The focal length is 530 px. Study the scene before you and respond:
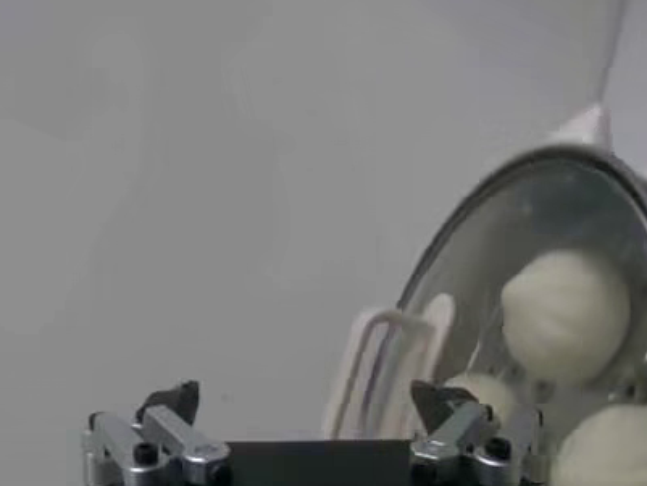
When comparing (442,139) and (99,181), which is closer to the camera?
(99,181)

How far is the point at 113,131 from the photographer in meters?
0.542

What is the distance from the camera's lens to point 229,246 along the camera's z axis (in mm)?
555

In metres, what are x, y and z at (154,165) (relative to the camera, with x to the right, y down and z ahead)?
(-0.179, -0.081, 0.547)

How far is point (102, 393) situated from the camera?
0.510m

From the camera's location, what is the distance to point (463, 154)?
0.629 meters

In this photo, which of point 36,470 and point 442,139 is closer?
point 36,470

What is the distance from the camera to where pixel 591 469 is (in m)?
0.219

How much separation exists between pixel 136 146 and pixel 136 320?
18.2cm

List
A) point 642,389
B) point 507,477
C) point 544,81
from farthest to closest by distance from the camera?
point 544,81, point 642,389, point 507,477

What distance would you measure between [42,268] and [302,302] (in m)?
0.269

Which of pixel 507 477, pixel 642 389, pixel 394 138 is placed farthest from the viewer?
pixel 394 138

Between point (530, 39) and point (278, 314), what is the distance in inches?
17.68

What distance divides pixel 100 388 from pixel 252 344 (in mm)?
159

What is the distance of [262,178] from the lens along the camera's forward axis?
1.873 ft

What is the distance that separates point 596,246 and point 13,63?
21.83 inches

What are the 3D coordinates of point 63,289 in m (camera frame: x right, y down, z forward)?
(-0.263, 0.047, 0.513)

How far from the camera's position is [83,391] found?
0.506m

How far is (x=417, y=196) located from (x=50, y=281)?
40.2cm

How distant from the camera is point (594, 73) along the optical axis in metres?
0.683

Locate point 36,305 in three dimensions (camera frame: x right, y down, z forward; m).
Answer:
(-0.289, 0.063, 0.506)

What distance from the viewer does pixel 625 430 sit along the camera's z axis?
22.0 cm

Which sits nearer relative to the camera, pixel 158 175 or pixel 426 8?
pixel 158 175
